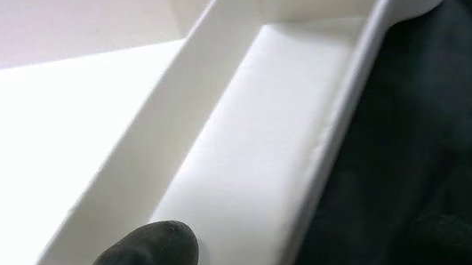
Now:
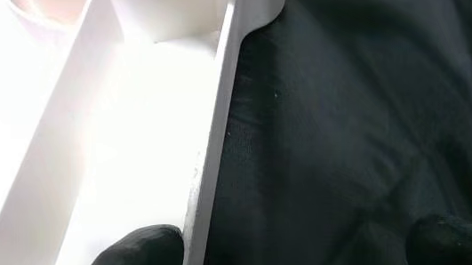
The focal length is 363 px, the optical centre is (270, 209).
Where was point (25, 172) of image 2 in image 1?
[138, 121]
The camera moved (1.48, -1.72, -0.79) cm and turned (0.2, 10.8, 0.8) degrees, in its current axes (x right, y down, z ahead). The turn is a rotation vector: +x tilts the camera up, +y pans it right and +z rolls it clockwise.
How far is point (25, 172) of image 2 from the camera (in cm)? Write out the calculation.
Match in image 1: (138, 121)
Lens distortion: small
Corrected for the turn = (138, 121) rotated by (-0.2, -10.8, -0.8) degrees = (53, 117)
Disparity in y = 117 - 172 = -55 px
Pixels from centre = 117 - 209 = -92 px
Depth = (focal length * move down - pixels from centre * move ahead) / disparity = (363 * (-1.72) - (-92) * (-0.79)) / (-55) = (-624.36 - 72.68) / (-55) = -697.04 / (-55) = 12.7 cm
